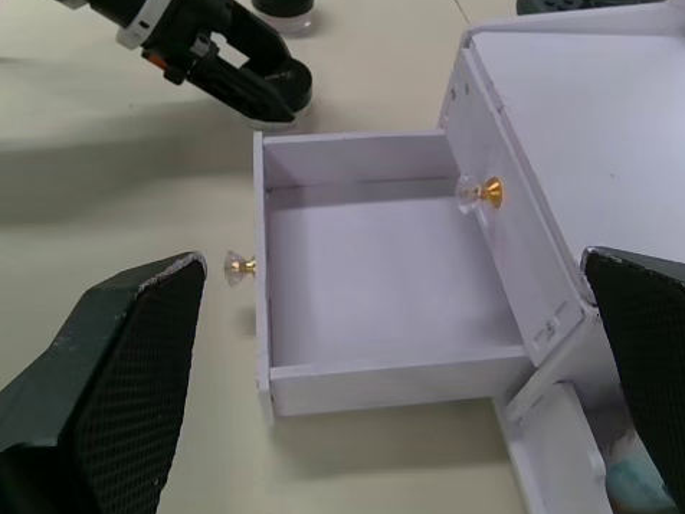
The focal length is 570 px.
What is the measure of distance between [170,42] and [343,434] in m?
0.24

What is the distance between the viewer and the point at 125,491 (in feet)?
0.23

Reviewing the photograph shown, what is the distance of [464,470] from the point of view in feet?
0.92

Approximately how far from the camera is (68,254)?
1.077ft

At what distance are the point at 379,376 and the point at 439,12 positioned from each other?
0.37 m

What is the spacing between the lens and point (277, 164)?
1.071 ft

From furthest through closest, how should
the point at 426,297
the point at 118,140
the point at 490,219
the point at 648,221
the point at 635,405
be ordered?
the point at 118,140
the point at 426,297
the point at 490,219
the point at 648,221
the point at 635,405

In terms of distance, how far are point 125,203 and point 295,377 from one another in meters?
0.18

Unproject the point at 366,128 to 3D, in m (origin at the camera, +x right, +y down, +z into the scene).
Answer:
(0.017, -0.092, 0.401)

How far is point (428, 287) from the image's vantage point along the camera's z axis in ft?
1.06

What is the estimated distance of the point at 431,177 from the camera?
35.1 centimetres

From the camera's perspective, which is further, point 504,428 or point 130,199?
point 130,199

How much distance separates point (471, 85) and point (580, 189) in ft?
0.27

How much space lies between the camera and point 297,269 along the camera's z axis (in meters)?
0.33

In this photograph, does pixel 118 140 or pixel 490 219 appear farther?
pixel 118 140

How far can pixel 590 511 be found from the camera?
22.1 centimetres

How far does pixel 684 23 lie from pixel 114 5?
313mm

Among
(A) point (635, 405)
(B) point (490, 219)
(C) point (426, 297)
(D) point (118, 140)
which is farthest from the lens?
(D) point (118, 140)

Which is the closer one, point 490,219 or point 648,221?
point 648,221

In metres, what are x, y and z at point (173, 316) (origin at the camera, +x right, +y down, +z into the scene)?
(-0.026, 0.009, 0.088)

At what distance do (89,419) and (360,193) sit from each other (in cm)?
29.4

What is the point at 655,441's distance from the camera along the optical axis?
8.3cm

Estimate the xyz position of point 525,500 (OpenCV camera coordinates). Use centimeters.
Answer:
(8.4, 11.1, 26.6)
